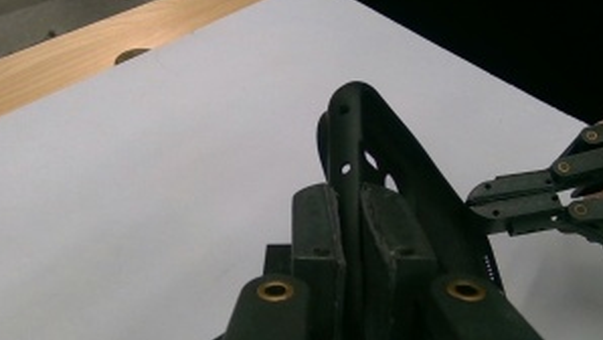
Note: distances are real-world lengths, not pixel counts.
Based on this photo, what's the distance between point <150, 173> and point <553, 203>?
around 25.9 centimetres
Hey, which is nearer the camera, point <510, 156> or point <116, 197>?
point <116, 197>
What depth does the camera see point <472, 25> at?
around 92.1 centimetres
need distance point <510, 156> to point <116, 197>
around 33.1 centimetres
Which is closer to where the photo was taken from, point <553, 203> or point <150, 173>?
point <553, 203>
